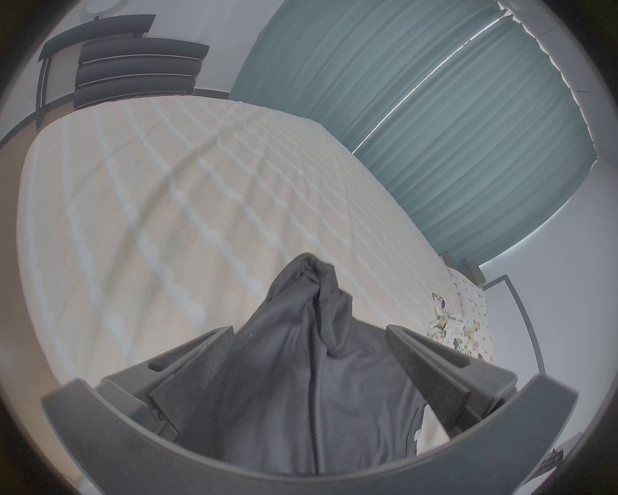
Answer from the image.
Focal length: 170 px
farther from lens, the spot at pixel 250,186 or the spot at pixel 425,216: The spot at pixel 425,216.
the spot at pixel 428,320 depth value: 444mm.
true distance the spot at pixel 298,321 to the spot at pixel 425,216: 1621mm.
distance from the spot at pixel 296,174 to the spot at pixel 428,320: 605mm.
